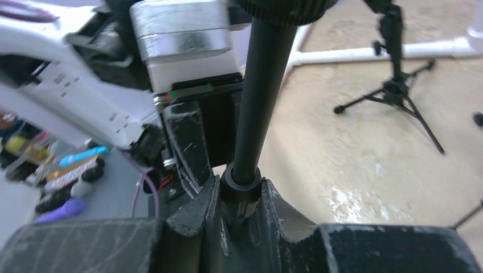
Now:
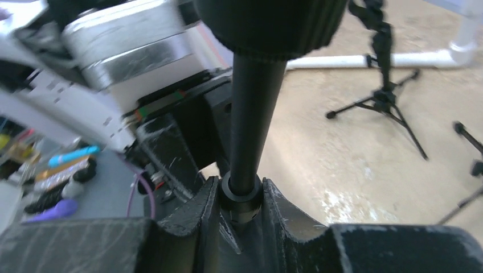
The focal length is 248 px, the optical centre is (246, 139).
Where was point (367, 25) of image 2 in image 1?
[373, 9]
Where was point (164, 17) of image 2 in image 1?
moved
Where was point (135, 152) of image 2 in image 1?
[141, 148]
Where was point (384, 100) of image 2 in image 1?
[395, 92]
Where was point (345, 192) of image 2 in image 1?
[354, 190]
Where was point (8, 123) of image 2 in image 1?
[26, 125]
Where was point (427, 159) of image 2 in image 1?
[444, 154]
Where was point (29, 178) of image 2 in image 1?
[43, 178]
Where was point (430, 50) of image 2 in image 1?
[446, 39]
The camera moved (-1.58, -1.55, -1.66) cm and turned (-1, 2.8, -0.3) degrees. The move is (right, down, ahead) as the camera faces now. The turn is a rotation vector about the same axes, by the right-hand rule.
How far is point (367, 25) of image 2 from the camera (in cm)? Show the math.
Match in image 1: (373, 9)
Lens distortion: small
Corrected for the turn = (373, 9) rotated by (1, -2.8, 0.3) degrees = (360, 7)
Disparity in y = 7 - 25 = -18 px
Pixels from centre = 7 - 139 = -132 px
Depth = (focal length · move down - pixels from centre · move ahead) / disparity = (248 · (-1.55) - (-132) · (-1.66)) / (-18) = (-384.4 - 219.12) / (-18) = -603.52 / (-18) = 33.5 cm
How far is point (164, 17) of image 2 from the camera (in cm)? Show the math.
Match in image 1: it moved, so can't triangulate
Depth by eye ≈ 9.2 cm
